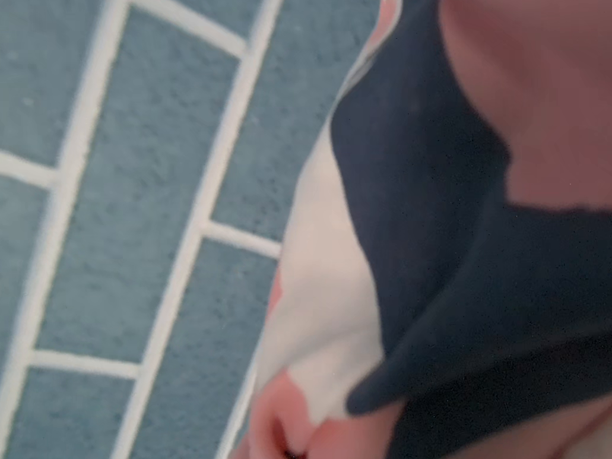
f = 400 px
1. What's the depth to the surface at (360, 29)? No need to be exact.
15 cm
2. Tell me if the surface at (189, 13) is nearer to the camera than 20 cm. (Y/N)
Y
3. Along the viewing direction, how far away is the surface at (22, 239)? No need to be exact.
16 cm
